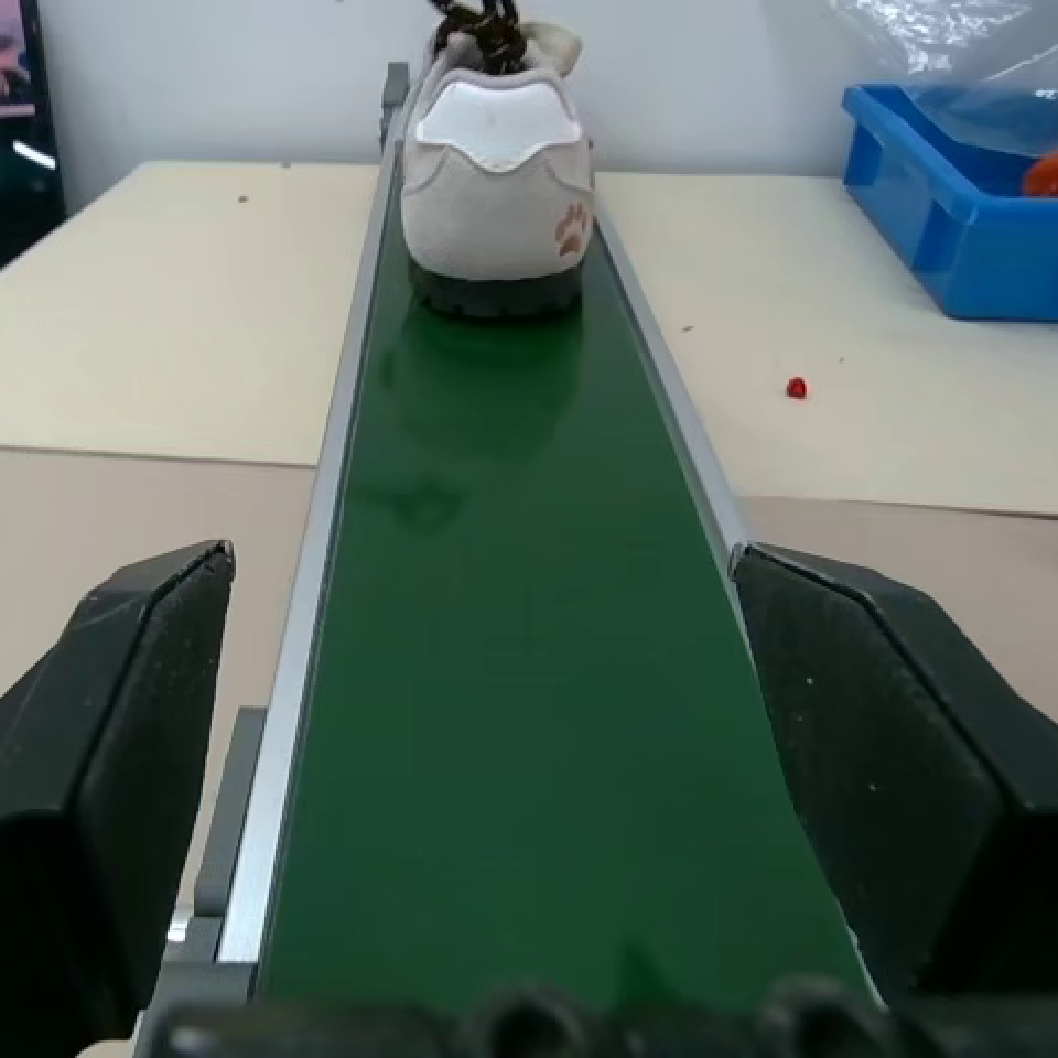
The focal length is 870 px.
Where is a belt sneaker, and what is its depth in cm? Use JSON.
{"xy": [497, 188], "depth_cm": 24.5}
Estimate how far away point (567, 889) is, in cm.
12.1
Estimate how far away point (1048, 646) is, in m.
0.247
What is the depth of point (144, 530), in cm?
30.0
